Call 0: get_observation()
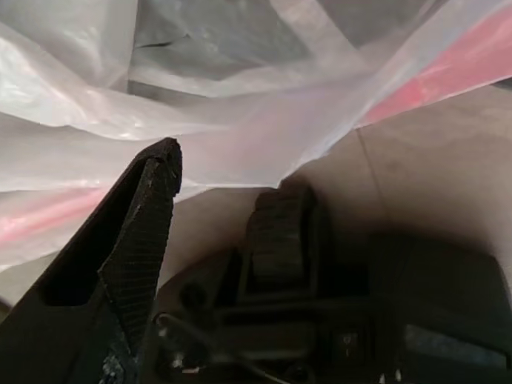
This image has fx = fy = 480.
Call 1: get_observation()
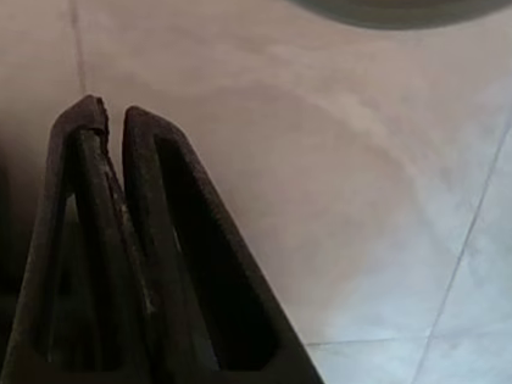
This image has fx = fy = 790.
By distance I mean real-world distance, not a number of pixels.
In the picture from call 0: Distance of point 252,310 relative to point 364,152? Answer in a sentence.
The distance separating point 364,152 and point 252,310 is roughly 20.3 cm.

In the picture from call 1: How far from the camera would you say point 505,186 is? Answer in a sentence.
The distance between the lens and point 505,186 is 67.0 cm.

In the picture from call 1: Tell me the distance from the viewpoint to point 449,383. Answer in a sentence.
From where the picture was taken, point 449,383 is about 86.8 cm away.

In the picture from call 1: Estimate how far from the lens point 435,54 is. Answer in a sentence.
Point 435,54 sits 56.6 cm from the camera.

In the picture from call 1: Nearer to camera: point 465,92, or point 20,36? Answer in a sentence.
Of point 465,92 and point 20,36, the shallower in depth is point 20,36.

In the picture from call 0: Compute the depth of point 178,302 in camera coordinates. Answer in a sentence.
Relative to the camera, point 178,302 sits at a depth of 44.6 cm.

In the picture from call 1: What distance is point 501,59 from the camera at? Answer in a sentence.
The picture puts point 501,59 at a depth of 57.9 cm.

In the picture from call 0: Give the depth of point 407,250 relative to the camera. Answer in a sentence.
The camera is separated from point 407,250 by 56.8 cm.

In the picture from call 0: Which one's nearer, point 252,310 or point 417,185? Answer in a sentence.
Of point 252,310 and point 417,185, the camera is closer to point 252,310.

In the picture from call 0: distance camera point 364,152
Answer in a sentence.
The distance between the lens and point 364,152 is 51.1 cm.

